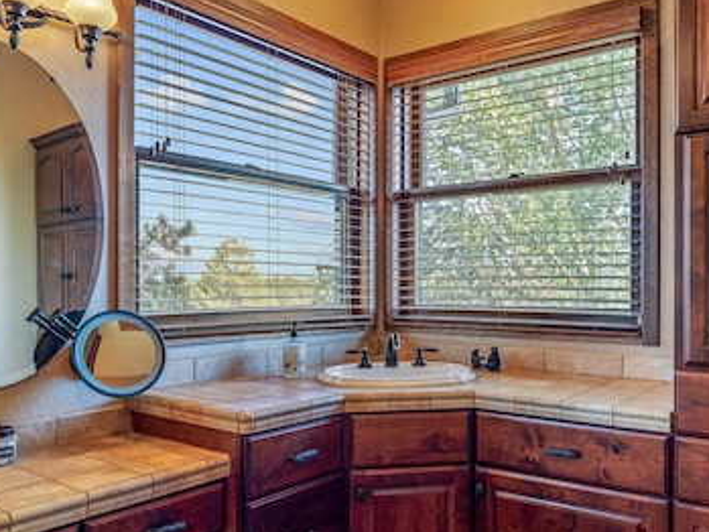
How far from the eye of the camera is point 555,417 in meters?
1.93

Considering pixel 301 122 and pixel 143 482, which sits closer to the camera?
pixel 143 482

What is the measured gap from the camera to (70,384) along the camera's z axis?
6.76 ft

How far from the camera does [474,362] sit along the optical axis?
2.67 metres

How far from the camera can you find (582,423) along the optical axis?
188cm

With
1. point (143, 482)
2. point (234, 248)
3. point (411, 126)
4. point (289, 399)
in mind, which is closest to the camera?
point (143, 482)

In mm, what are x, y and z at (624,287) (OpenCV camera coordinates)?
(1052, 83, 2410)

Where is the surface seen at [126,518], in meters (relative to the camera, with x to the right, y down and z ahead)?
(-0.55, 0.62, 1.63)

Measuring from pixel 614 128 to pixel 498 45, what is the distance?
0.63 m

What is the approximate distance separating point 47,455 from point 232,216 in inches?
41.4

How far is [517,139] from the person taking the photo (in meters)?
2.72

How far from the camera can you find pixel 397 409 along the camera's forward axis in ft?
6.89

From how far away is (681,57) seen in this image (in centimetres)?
177

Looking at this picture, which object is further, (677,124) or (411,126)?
(411,126)

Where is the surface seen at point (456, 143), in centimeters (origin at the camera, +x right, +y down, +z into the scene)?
(47, -55, 291)

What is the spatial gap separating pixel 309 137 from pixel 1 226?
129cm

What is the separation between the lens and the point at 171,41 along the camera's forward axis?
93.2 inches

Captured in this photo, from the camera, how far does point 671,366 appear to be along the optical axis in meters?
2.27

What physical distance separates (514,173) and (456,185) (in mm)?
282

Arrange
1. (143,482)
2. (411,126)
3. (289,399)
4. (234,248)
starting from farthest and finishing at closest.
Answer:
(411,126), (234,248), (289,399), (143,482)

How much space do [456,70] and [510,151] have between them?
0.46 metres

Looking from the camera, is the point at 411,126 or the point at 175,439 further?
the point at 411,126

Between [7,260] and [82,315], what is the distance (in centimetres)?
26
